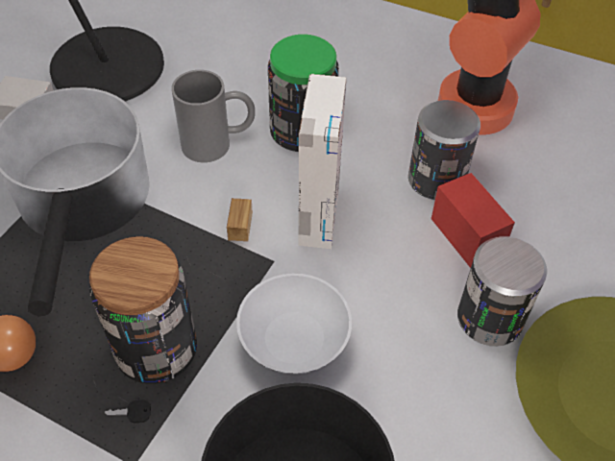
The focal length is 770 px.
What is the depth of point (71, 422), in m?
0.78
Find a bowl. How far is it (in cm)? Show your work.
Pixel: (294, 323)
Endpoints: (236, 324), (351, 324)
Apparent size = 351 - 236 = 115 px
True size ≈ 12.2 cm
Depth = focal length · true size / apparent size = 770 · 12.2 / 115 = 81.7 cm
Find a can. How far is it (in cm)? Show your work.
Pixel: (501, 290)
Endpoints: (467, 280), (534, 303)
Apparent size = √((534 - 467)² + (303 - 280)²) = 71 px
True size ≈ 7.1 cm
Depth = focal length · true size / apparent size = 770 · 7.1 / 71 = 77.0 cm
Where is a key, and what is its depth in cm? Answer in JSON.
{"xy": [134, 411], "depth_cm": 78.6}
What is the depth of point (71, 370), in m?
0.82
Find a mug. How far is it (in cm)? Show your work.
Pixel: (207, 117)
Endpoints: (208, 71), (222, 155)
Apparent size = √((222 - 208)² + (155 - 71)²) = 85 px
True size ≈ 11.1 cm
Depth = focal length · true size / apparent size = 770 · 11.1 / 85 = 100.6 cm
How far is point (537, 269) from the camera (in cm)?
77.3
